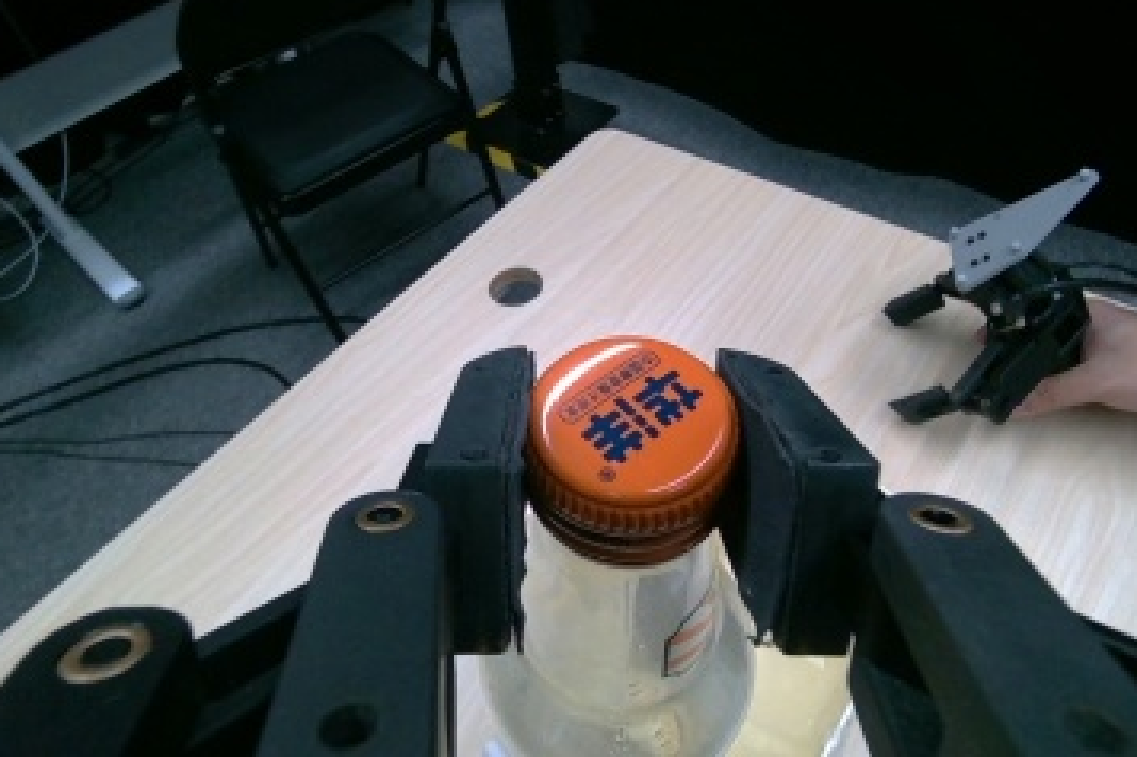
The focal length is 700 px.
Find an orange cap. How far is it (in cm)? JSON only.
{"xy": [633, 429], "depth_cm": 8.9}
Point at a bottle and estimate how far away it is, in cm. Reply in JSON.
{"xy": [618, 576], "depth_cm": 9.3}
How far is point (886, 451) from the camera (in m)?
0.488
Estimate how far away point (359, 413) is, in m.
0.557
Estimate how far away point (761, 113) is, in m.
1.574
